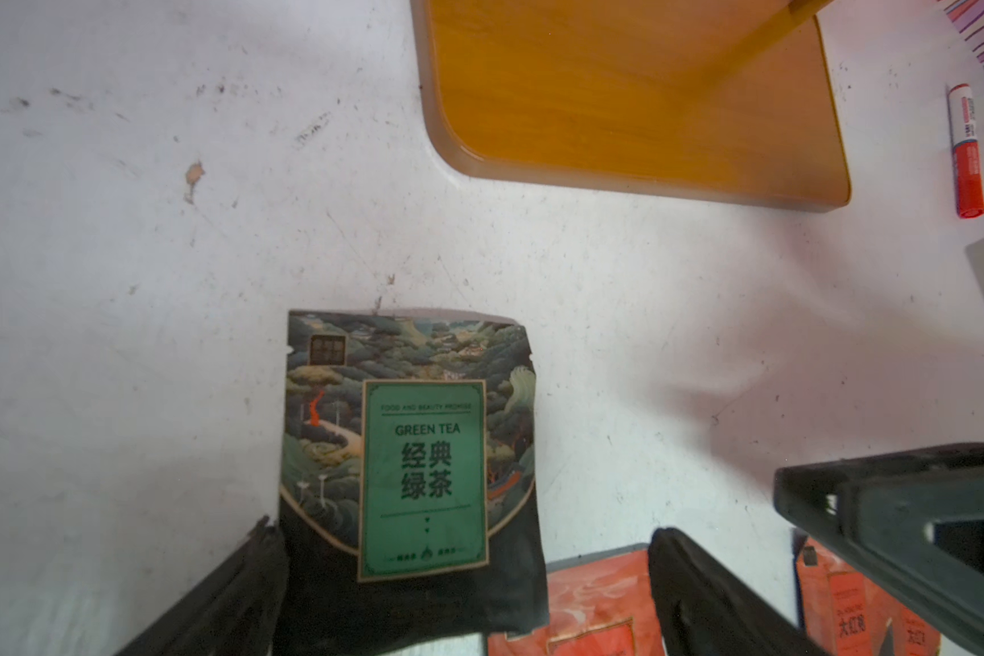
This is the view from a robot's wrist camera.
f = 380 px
Prompt: Need to align with the green label at (420, 477): what's my horizontal and vertical correction?
Response: Translate 0.5 inches left and 0.1 inches up.

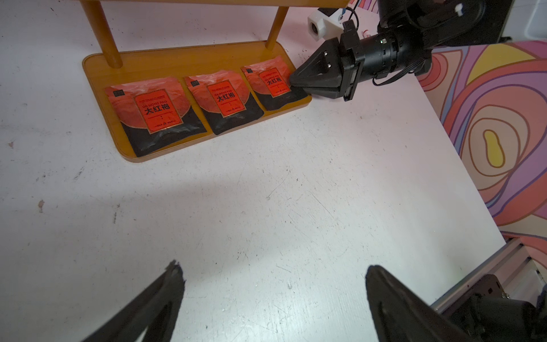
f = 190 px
Prompt: Need to align with the end bag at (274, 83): what's my horizontal and vertical correction?
Response: Translate 0.0 inches left and 2.5 inches up.

